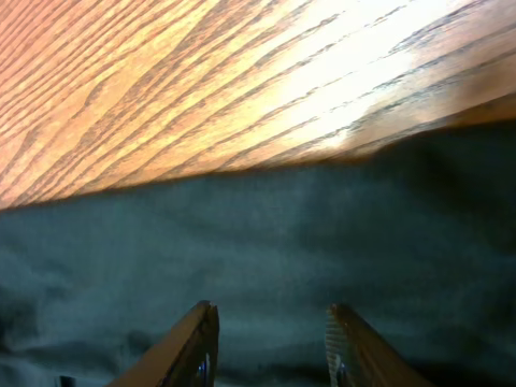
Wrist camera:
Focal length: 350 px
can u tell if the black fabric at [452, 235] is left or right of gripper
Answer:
right
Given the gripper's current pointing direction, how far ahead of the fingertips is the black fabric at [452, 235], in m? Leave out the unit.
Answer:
0.045
